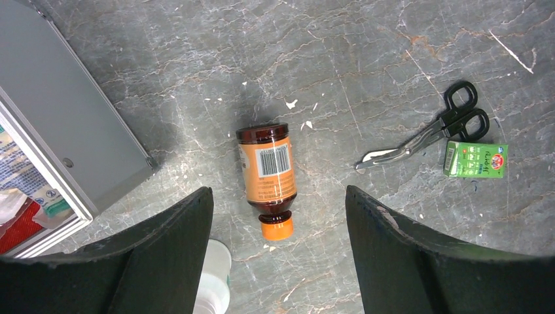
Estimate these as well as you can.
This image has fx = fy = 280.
In the depth comparison of the orange-brown bottle and the small green box, the closer one is the orange-brown bottle.
Measured across, the small green box comes to 3 cm.
The orange-brown bottle has a width of 4 cm.
Measured along its longest side, the small green box is about 6 cm.
In real life, the orange-brown bottle is about 10 cm long.
